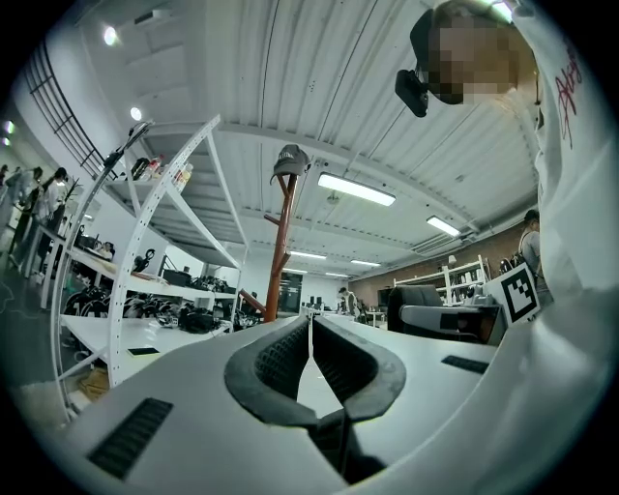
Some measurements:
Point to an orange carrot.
This image doesn't seem to have an orange carrot in it.
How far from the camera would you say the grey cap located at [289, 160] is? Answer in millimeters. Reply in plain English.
The distance from the camera to the grey cap located at [289, 160] is 484 millimetres.
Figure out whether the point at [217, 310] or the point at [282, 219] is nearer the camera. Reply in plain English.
Out of the point at [282, 219] and the point at [217, 310], closest to the camera is the point at [282, 219].
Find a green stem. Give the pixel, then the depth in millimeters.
I can't find the green stem in this picture.
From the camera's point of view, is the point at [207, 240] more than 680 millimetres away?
yes
